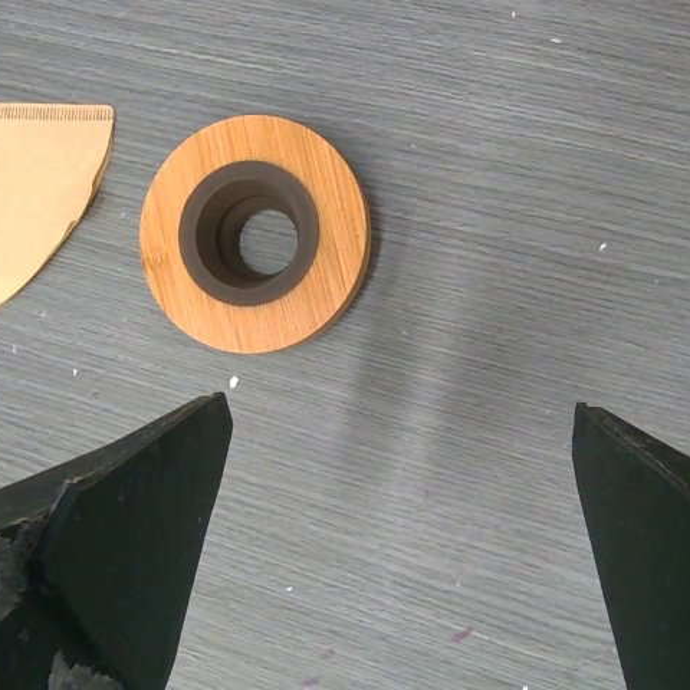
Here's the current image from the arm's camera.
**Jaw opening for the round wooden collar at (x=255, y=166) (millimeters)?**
99 millimeters

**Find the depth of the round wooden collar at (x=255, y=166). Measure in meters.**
0.257 meters

